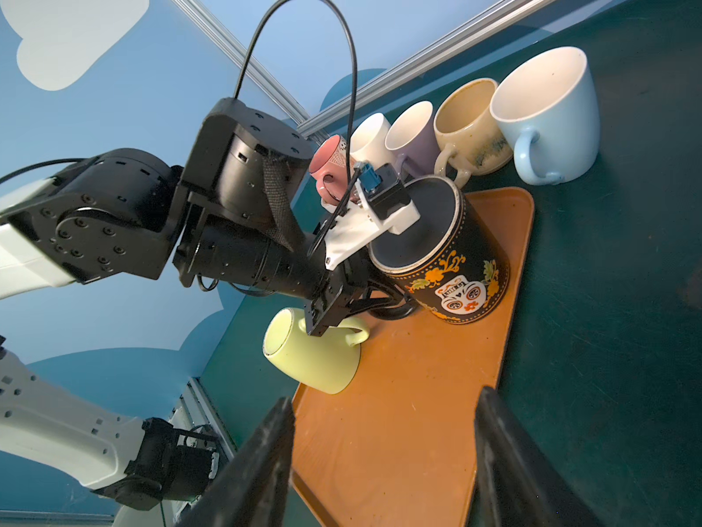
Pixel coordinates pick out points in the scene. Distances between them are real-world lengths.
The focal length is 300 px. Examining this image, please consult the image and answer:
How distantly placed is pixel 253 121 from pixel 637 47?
0.43m

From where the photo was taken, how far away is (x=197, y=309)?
0.76m

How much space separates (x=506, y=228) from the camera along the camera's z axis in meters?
0.32

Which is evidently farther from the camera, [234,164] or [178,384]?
[178,384]

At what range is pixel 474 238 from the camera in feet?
0.81

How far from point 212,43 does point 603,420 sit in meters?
0.94

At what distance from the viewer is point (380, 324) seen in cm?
39.6

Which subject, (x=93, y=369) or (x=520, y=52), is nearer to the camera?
(x=520, y=52)

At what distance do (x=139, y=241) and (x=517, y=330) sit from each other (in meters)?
0.31

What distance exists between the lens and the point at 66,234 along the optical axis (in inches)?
8.24

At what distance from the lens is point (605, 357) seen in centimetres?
21.5

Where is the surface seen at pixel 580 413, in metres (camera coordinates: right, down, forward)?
(0.169, 0.102, 0.213)

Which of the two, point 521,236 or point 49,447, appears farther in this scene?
point 49,447

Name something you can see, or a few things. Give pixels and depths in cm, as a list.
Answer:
- black mug (456, 273): 24.9 cm

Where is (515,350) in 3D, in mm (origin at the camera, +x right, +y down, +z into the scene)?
(150, 72, 263)

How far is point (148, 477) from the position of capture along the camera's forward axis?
1.345 ft

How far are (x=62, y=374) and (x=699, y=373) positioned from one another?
93.4 cm

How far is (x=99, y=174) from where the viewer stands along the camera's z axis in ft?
0.68
